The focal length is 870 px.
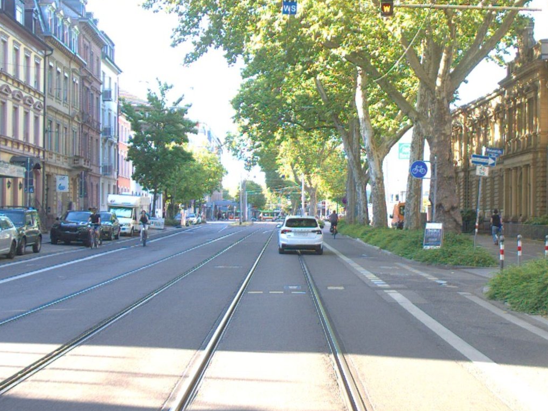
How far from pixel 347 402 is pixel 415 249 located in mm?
23623

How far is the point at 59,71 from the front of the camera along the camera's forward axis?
2554 inches

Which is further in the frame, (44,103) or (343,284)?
(44,103)

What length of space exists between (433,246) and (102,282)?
1364 centimetres

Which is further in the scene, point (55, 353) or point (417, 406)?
point (55, 353)

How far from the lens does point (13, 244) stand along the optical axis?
30617 millimetres

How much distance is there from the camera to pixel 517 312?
14.4 meters

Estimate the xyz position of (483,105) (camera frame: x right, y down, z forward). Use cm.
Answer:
(1682, -764, 6920)

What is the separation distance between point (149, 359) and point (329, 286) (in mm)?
9418

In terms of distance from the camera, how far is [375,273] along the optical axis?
72.9 ft

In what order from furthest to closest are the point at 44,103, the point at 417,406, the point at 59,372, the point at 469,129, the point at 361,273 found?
the point at 469,129
the point at 44,103
the point at 361,273
the point at 59,372
the point at 417,406

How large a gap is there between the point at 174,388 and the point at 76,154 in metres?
64.5

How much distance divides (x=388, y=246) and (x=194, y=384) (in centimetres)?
2881

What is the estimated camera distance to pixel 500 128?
211 feet

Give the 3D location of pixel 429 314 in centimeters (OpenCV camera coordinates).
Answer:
(244, 163, 1355)

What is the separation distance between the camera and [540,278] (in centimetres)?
1473

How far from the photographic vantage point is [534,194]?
52694mm

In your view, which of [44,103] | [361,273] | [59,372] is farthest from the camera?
[44,103]

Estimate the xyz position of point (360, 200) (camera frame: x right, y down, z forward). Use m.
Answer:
(6.02, -0.36, 60.05)

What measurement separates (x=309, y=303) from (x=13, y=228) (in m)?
18.6

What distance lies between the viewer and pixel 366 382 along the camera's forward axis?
785 cm

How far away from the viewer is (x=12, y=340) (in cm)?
1050

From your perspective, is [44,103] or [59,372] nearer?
[59,372]
